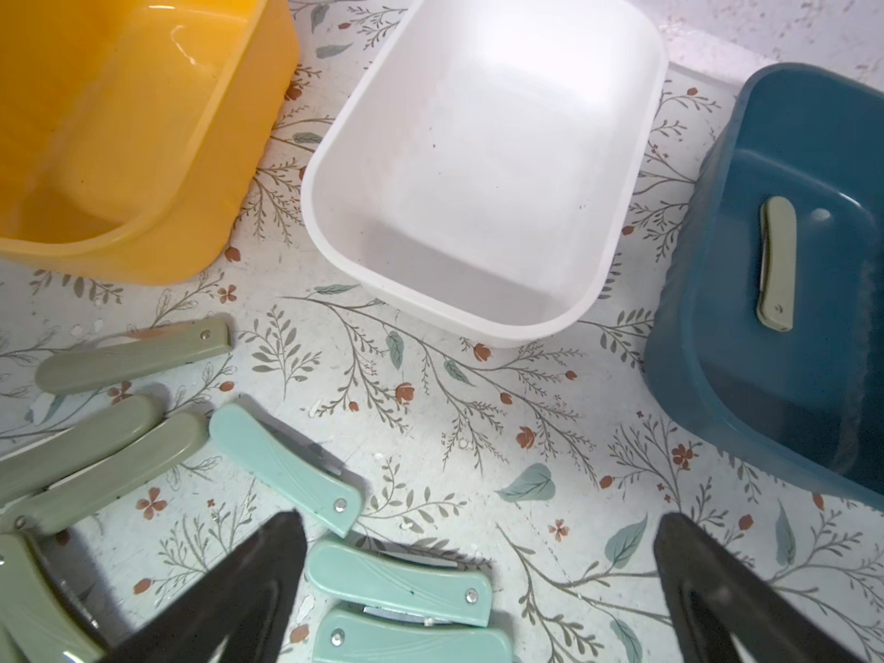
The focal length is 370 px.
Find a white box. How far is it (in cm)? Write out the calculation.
Position in the image: (322, 189)
Edges: (342, 108), (631, 195)
Size in the image = sqrt((631 - 342)^2 + (195 - 108)^2) = 302 px
True size ≈ 16.6 cm
Distance = focal length * true size / size in the image = 370 * 16.6 / 302 = 20.3 cm
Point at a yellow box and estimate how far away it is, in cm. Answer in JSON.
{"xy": [126, 241], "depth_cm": 18.0}
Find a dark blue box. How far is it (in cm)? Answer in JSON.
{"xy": [677, 344], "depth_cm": 18.3}
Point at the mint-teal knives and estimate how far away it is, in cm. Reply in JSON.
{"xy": [400, 583], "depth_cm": 19.5}
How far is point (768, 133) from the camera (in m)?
0.278
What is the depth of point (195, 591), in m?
0.067
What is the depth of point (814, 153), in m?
0.278
